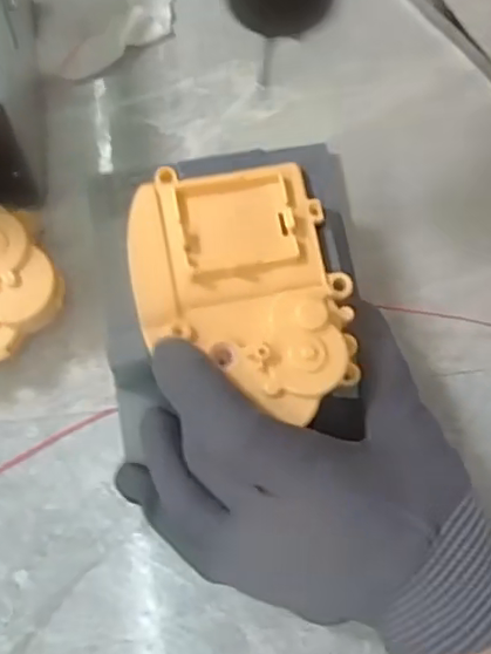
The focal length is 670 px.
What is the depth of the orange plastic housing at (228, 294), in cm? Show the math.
Opposite edges: (289, 163), (289, 424)
Actual span ≈ 9.1 cm
Span in the image = 424 − 163 = 261 px
Distance = focal length × actual span ÷ span in the image = 670 × 9.1 ÷ 261 = 23.4 cm
